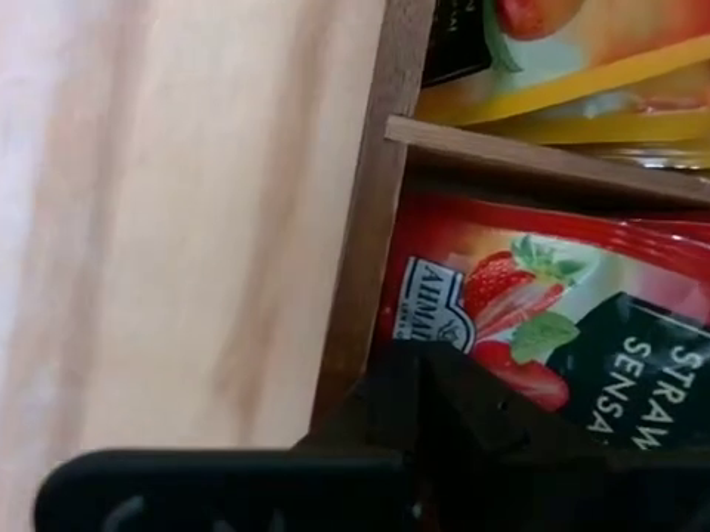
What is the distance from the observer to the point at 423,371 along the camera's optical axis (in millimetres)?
87

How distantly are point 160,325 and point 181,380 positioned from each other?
1.6 centimetres

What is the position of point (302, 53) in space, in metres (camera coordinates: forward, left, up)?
(0.121, 0.013, 0.053)

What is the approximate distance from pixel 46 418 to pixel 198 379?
1.74 inches

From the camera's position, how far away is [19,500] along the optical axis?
136 mm

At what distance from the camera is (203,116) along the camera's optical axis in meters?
0.124

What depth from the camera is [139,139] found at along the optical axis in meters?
0.125

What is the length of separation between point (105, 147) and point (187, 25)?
0.122 feet

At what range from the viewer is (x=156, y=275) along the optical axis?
0.421 feet

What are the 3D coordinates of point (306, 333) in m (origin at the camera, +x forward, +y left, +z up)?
(0.129, 0.013, -0.018)

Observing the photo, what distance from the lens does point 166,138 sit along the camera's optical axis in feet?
0.408

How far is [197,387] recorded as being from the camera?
0.131 metres

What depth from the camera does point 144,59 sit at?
12.2cm

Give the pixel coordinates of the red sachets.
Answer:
[487,319]
